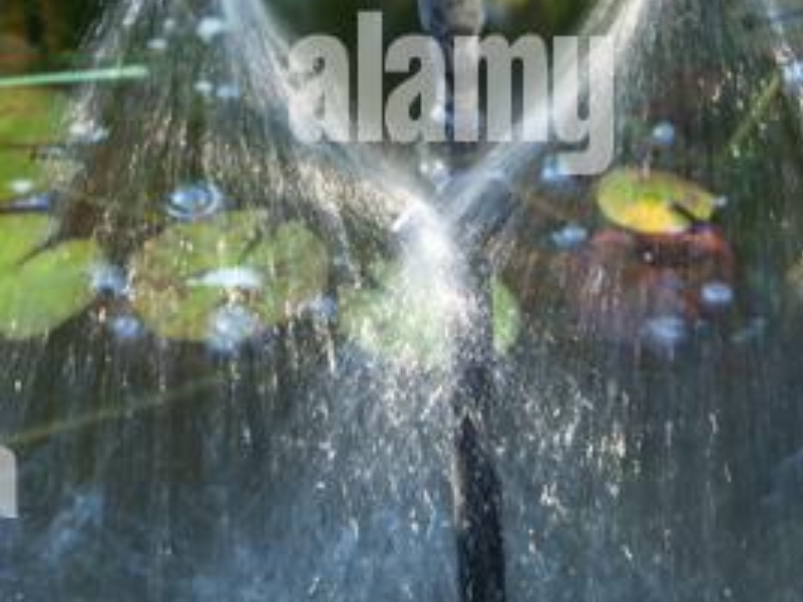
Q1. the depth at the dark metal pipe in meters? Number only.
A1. 1.19

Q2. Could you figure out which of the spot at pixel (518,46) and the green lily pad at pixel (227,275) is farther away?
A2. green lily pad at pixel (227,275)

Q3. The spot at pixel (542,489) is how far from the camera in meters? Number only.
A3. 1.48

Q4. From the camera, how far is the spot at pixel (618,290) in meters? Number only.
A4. 1.58

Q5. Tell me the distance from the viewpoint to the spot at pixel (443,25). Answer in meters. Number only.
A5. 1.19

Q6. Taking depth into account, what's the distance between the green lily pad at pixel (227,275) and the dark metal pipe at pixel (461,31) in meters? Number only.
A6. 0.42

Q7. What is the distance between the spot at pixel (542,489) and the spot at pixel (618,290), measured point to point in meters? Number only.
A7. 0.15

